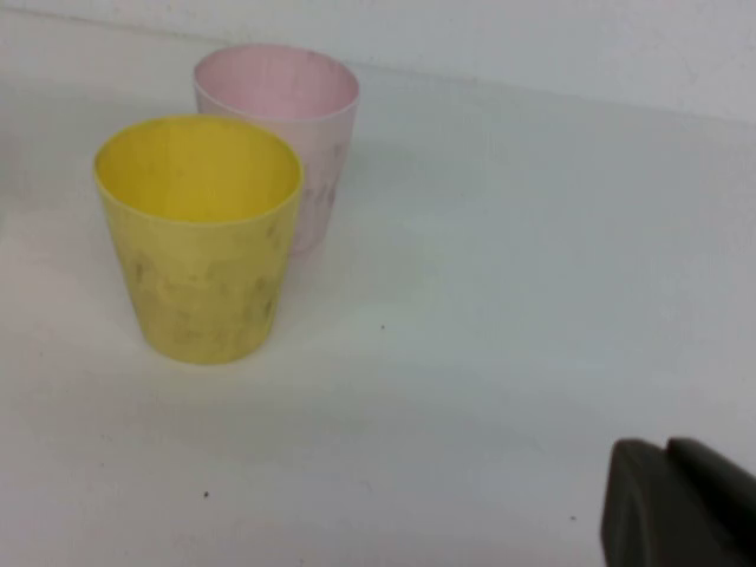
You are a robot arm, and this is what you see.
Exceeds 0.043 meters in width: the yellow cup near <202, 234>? yes
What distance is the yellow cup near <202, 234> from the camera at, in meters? The yellow cup near <202, 234> is at a depth of 0.247 meters.
